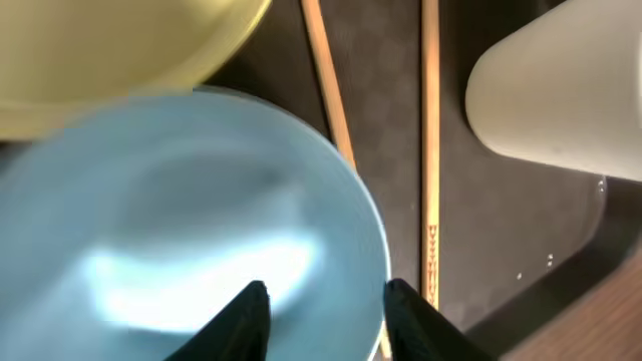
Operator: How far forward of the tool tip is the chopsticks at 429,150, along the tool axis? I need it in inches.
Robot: about 3 in
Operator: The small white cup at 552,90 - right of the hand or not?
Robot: yep
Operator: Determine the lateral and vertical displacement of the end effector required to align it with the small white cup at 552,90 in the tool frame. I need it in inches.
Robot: right 3 in; up 2 in
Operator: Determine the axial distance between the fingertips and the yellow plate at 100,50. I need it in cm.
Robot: about 6 cm
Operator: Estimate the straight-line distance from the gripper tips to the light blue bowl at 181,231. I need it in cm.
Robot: about 6 cm
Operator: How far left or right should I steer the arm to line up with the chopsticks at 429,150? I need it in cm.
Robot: right 5 cm
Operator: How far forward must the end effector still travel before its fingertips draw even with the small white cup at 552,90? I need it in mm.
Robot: about 43 mm
